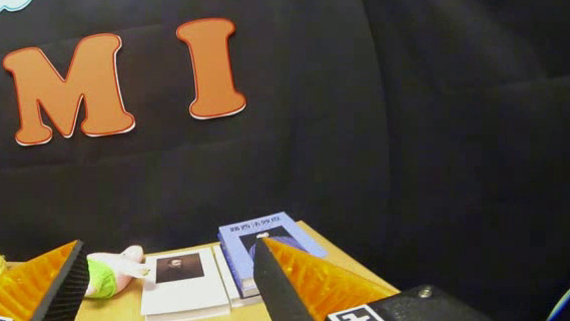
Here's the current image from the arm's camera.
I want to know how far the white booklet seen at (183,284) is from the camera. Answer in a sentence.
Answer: The camera is separated from the white booklet seen at (183,284) by 608 mm.
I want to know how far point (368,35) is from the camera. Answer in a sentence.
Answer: The camera is separated from point (368,35) by 994 mm.
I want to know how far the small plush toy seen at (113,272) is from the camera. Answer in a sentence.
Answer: The camera is separated from the small plush toy seen at (113,272) by 571 mm.
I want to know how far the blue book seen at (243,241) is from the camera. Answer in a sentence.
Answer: The camera is separated from the blue book seen at (243,241) by 658 mm.
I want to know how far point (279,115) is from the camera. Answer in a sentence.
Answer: The camera is separated from point (279,115) by 951 mm.
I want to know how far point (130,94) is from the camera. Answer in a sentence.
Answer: The camera is separated from point (130,94) by 786 mm.
